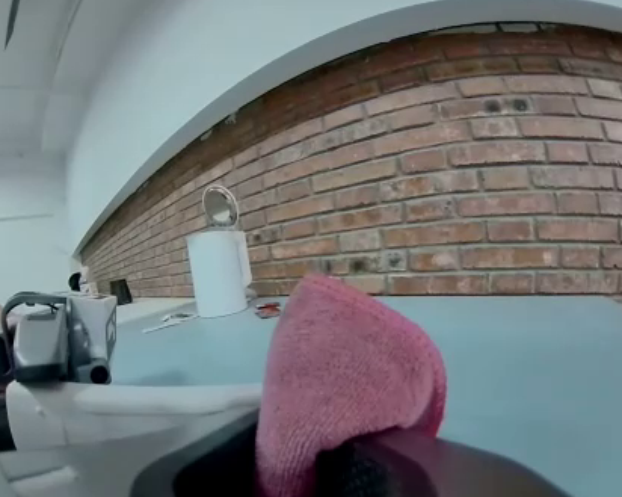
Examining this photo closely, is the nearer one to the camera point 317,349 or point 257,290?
point 317,349

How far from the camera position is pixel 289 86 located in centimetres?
68.7

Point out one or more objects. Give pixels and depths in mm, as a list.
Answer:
- cloth (338, 372): 80 mm

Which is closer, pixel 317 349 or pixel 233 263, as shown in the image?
pixel 317 349

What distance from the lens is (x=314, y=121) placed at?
0.652 metres

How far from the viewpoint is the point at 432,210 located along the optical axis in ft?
1.689

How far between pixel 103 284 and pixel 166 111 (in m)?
2.057

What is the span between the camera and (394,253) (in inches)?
21.89

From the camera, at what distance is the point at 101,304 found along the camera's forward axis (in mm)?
148

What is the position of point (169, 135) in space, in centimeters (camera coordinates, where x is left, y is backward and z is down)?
(53.3, -78.6, -46.8)

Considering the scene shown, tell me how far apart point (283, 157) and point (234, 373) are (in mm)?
638

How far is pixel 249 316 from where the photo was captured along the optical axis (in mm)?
506

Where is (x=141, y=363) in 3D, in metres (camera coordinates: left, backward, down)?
(0.268, -0.271, 0.171)

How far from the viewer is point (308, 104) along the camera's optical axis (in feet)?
2.160

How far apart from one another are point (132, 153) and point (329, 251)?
44.89 inches

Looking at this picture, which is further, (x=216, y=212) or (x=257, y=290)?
(x=257, y=290)

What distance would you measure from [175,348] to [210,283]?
0.729 feet

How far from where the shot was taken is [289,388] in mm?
75
